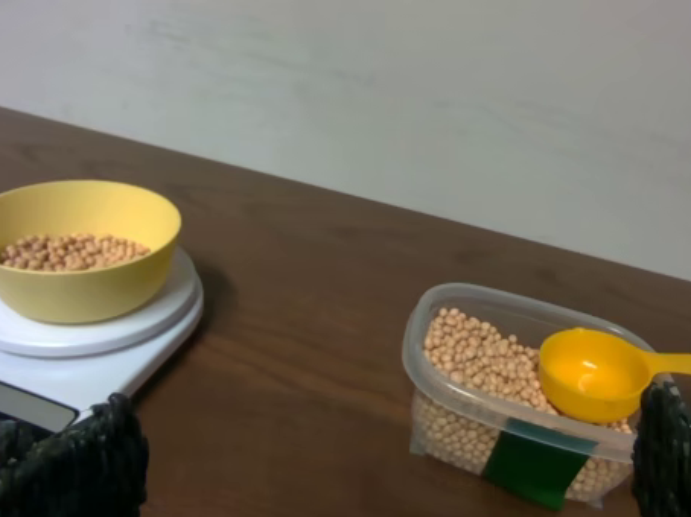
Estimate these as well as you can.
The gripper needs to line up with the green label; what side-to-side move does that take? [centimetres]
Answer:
8.2 to the right
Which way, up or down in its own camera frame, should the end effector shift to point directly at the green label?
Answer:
down
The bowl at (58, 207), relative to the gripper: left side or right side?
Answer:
left
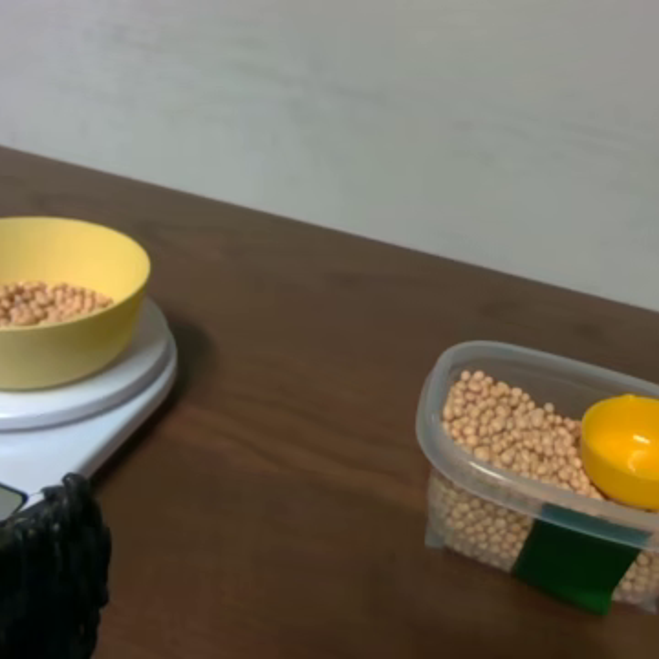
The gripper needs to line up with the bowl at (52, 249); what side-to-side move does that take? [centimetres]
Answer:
20.0 to the left
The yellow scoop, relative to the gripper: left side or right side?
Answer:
right
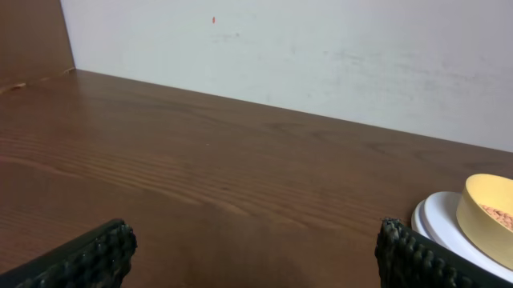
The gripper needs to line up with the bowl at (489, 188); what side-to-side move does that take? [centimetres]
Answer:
28.5 to the right
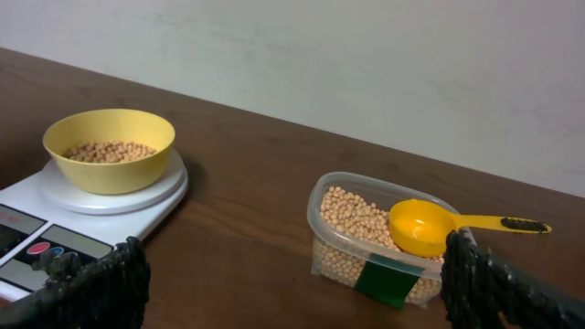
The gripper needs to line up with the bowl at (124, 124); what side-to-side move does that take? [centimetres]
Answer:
19.6 to the left
